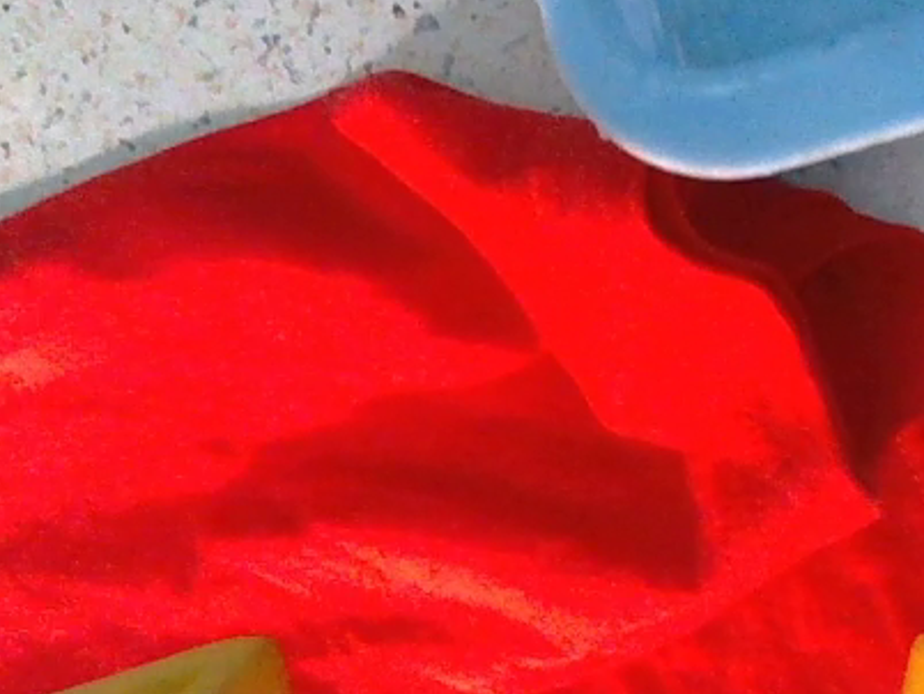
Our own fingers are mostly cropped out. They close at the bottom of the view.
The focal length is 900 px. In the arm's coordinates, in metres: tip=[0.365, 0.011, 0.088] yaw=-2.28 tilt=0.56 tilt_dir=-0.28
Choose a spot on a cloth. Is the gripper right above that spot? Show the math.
Cloth: at (596, 465)
Spot straight below the gripper: (668, 591)
Gap right in the picture ~ -0.014 m
Gap up in the picture ~ 0.017 m
Picture right, in the arm's axes = (cos(yaw), sin(yaw)) = (cos(-2.28), sin(-2.28)) = (-0.651, -0.759)
Picture up, in the arm's axes = (-sin(yaw), cos(yaw)) = (0.759, -0.651)
Move = gap right * picture right + gap up * picture up = -0.014 * (-0.651, -0.759) + 0.017 * (0.759, -0.651) = (0.022, 0.000) m
Goal = tip + move = (0.365, 0.011) + (0.022, 0.000) = (0.387, 0.011) m
Distance to move = sqrt(0.022**2 + 0.000**2) = 0.022 m
Lined up (within 0.02 m)? 0.022 >= 0.02, so no
